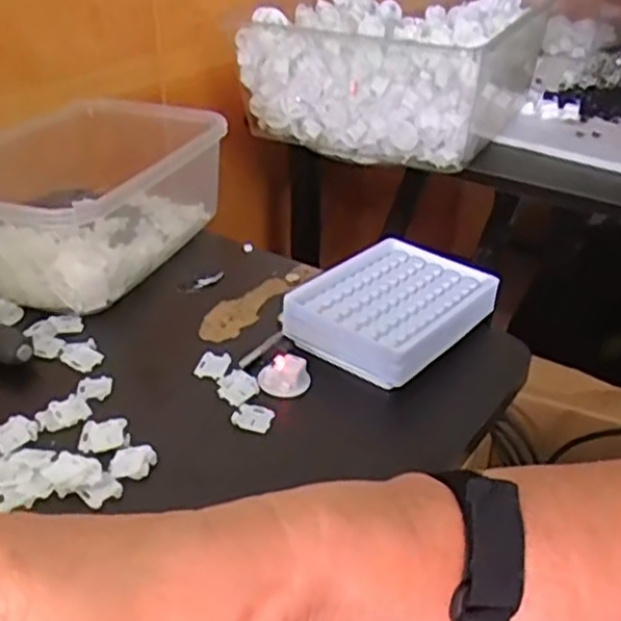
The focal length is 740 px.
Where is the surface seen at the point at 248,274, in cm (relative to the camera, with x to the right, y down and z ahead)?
(-5.0, -2.9, 60.1)

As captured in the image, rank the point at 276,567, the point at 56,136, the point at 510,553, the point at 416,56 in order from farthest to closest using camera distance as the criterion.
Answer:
the point at 416,56 > the point at 56,136 > the point at 510,553 > the point at 276,567

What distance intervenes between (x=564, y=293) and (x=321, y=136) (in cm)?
42.5

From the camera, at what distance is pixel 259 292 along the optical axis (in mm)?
571

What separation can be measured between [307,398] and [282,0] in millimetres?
635

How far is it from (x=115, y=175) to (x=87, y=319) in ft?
0.754

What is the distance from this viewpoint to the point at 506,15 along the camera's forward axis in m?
0.823

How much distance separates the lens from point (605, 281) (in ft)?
3.299

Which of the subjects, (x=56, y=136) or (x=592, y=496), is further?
(x=56, y=136)

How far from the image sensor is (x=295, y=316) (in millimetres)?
496

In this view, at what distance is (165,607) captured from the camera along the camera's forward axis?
0.676 ft

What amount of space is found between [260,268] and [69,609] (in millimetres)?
428

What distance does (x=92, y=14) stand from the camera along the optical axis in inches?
30.08

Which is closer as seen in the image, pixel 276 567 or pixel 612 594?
pixel 276 567

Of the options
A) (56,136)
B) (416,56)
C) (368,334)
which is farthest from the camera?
(416,56)

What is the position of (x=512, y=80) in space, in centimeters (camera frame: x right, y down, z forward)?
(24.7, -28.2, 90.8)

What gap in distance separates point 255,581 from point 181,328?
33.6 centimetres

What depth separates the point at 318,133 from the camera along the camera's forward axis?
0.806m

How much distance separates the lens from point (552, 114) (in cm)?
90.6

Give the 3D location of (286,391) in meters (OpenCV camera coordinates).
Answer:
(-0.015, 0.052, 0.473)

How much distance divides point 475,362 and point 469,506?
1.048ft

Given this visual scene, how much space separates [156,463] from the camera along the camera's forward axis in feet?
1.371

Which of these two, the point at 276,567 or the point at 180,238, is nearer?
the point at 276,567
